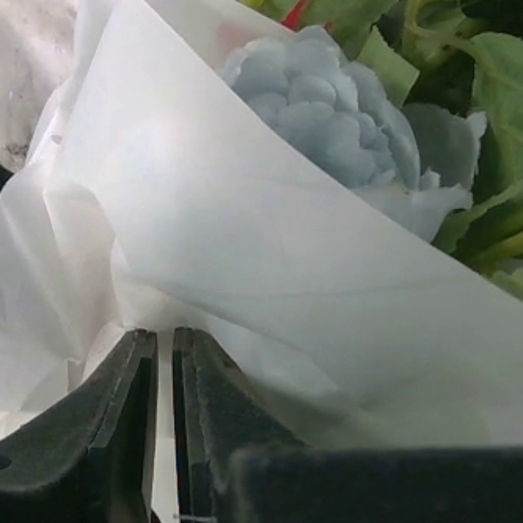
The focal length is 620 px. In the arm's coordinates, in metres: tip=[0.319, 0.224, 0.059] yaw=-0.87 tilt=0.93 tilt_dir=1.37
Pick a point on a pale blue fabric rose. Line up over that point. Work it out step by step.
Pale blue fabric rose: at (322, 101)
Spot straight below the gripper: (166, 344)
Gap right in the image: about 0.039 m
Gap up in the image: about 0.054 m
Image right, in the arm's axes = (cos(yaw), sin(yaw)) = (cos(-0.87), sin(-0.87)) = (0.645, -0.764)
Image up, in the arm's axes = (-sin(yaw), cos(yaw)) = (0.764, 0.645)
Move = gap right * image right + gap up * image up = 0.039 * (0.645, -0.764) + 0.054 * (0.764, 0.645) = (0.066, 0.005) m
Target = tip + move = (0.319, 0.224) + (0.066, 0.005) = (0.385, 0.229) m
Length of the move = sqrt(0.066^2 + 0.005^2) = 0.066 m
Already lined up (within 0.02 m)? 0.066 >= 0.02, so no
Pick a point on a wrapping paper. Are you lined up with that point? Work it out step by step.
Wrapping paper: at (162, 212)
Spot straight below the gripper: (166, 344)
Gap right in the image: about 0.013 m
Gap up in the image: about 0.034 m
Image right, in the arm's axes = (cos(yaw), sin(yaw)) = (cos(-0.87), sin(-0.87)) = (0.645, -0.764)
Image up, in the arm's axes = (-sin(yaw), cos(yaw)) = (0.764, 0.645)
Move = gap right * image right + gap up * image up = 0.013 * (0.645, -0.764) + 0.034 * (0.764, 0.645) = (0.034, 0.012) m
Target = tip + move = (0.319, 0.224) + (0.034, 0.012) = (0.353, 0.236) m
Length of the move = sqrt(0.034^2 + 0.012^2) = 0.036 m
Lined up (within 0.02 m)? 0.036 >= 0.02, so no
